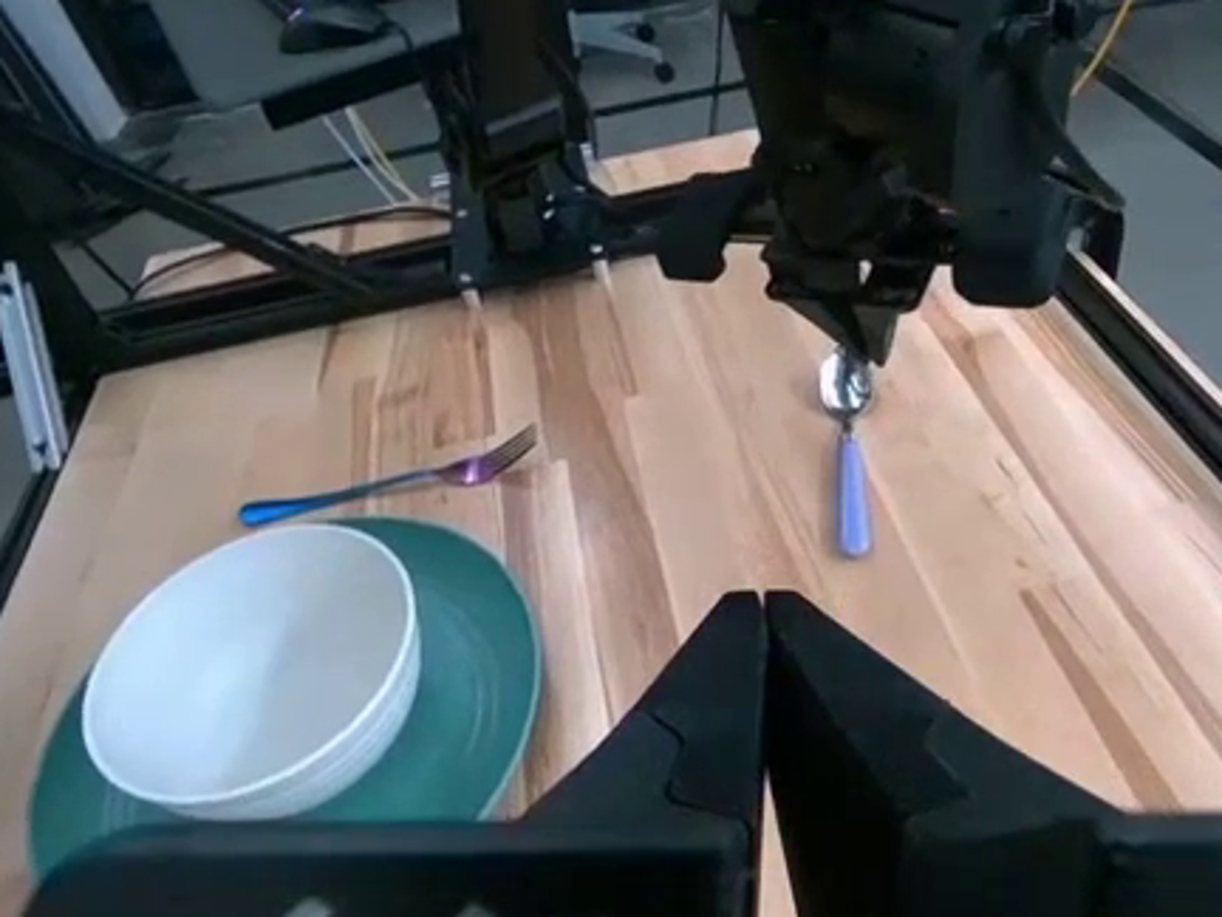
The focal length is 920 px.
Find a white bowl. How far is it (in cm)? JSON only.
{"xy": [253, 680], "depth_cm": 47.2}
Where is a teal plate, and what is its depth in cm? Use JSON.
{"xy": [442, 776], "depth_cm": 43.1}
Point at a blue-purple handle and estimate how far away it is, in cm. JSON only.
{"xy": [855, 510], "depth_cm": 53.0}
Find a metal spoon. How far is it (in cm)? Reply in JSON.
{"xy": [844, 386], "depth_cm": 60.1}
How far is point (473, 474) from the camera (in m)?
0.602
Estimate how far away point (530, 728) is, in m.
0.429
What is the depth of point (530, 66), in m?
0.631
